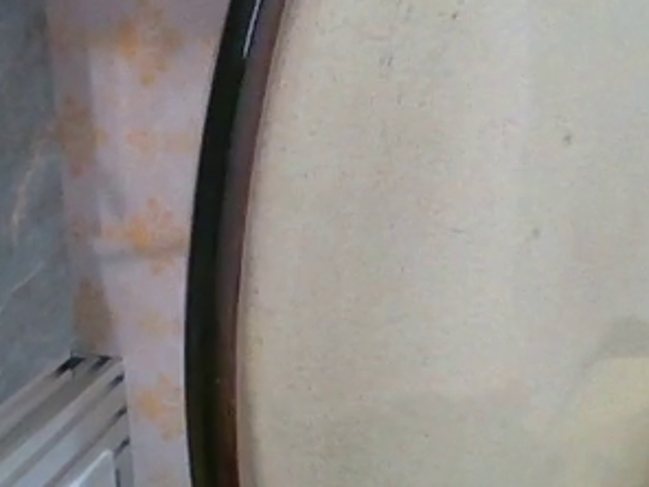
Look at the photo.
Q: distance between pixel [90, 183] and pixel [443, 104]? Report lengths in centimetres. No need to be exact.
Straight line: 53 centimetres.
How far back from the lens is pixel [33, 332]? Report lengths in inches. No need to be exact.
I'd say 21 inches.
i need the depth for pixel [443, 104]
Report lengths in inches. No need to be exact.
Somewhere near 5 inches.
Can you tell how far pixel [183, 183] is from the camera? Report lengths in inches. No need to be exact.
24 inches from the camera.
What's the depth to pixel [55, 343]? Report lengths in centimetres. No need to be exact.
The camera is 57 centimetres from pixel [55, 343].
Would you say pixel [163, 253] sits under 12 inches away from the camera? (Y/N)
N
